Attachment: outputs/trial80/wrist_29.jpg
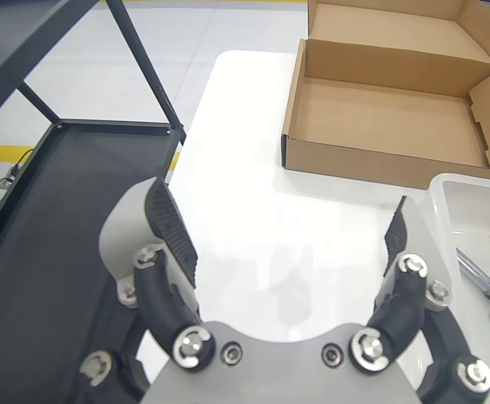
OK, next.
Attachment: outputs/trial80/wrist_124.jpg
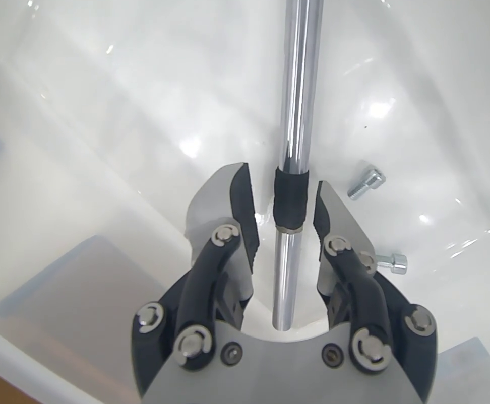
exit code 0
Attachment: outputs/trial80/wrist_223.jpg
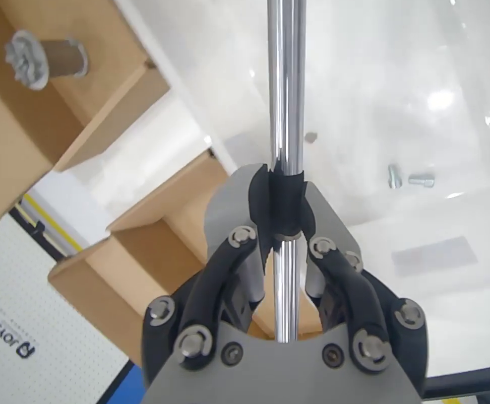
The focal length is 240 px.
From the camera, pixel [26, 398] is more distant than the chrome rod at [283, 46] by 146.7 cm.
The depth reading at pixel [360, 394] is 5.3 cm.
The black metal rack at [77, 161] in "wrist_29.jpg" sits 64.8 cm from the camera.
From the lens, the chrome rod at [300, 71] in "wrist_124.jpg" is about 10.4 cm away.
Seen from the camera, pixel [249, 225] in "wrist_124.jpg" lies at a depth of 11.1 cm.
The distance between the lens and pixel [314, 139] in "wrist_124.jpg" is 12.4 cm.
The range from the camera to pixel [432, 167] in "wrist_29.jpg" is 25.3 cm.
